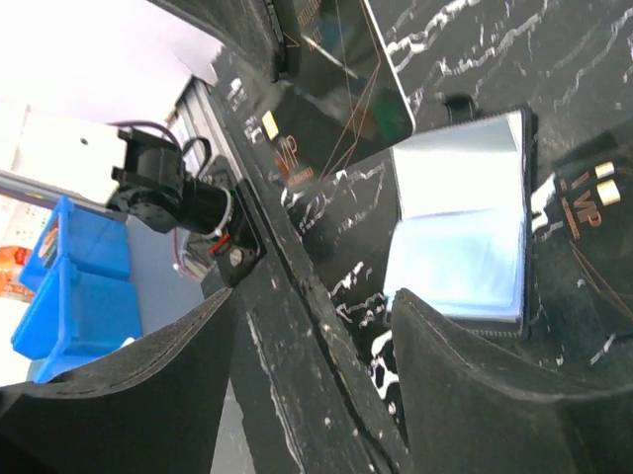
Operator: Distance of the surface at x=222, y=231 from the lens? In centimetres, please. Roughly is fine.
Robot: 51 cm
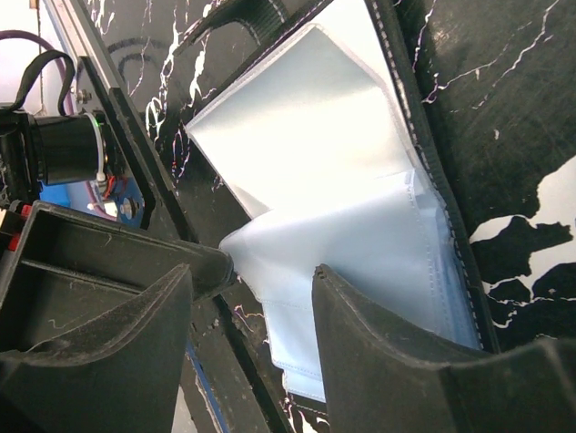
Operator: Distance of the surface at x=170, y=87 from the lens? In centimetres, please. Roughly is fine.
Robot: 25 cm
